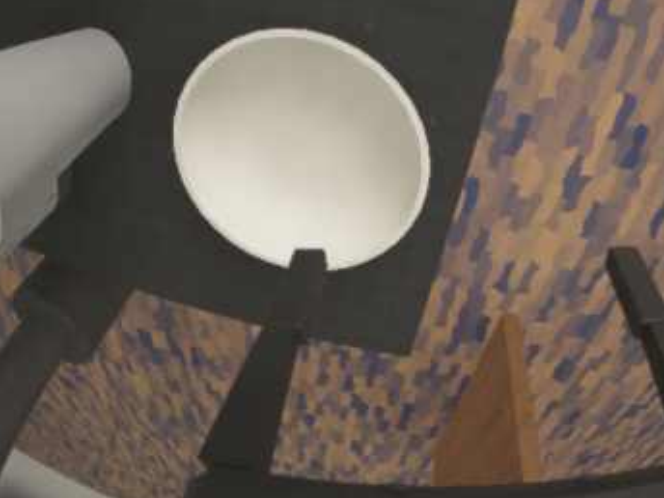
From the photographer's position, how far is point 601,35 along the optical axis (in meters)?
0.763

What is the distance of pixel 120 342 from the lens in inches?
70.96

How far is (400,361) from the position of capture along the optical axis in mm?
1493

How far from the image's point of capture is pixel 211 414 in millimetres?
1991

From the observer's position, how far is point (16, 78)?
147 mm

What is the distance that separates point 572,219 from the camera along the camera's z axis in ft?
3.430

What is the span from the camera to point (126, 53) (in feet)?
0.694

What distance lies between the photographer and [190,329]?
1615mm

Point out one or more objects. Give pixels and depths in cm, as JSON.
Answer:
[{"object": "cup", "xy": [6, 128], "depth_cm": 13.9}, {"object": "bowl", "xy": [302, 147], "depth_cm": 21.9}]
